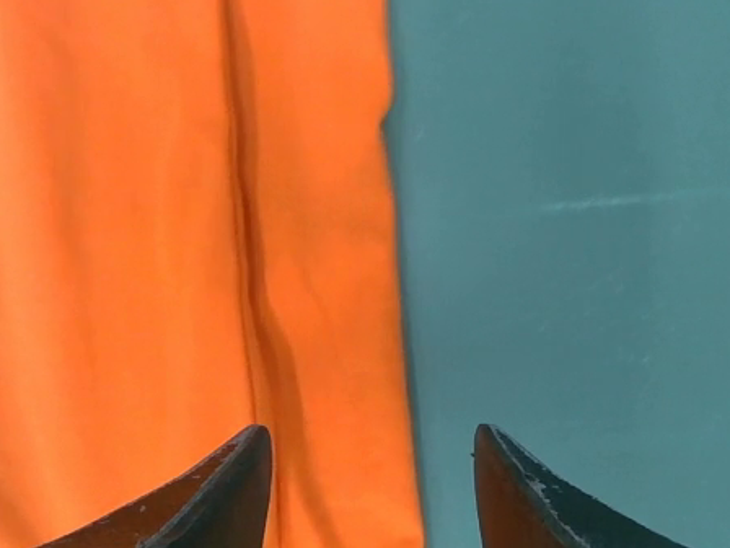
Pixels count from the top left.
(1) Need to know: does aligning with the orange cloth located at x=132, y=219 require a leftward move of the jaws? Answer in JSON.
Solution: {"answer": true}
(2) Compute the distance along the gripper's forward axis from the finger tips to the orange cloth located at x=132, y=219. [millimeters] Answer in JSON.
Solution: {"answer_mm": 74}
